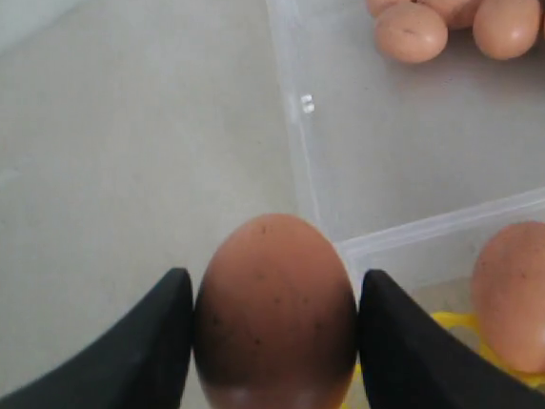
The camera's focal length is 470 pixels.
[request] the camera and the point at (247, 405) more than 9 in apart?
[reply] No
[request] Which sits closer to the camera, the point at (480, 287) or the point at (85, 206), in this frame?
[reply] The point at (480, 287)
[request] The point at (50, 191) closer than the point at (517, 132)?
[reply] No
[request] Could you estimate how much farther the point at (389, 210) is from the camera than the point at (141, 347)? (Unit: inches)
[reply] 8.2 in
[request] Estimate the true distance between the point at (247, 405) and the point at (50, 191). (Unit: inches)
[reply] 16.4 in
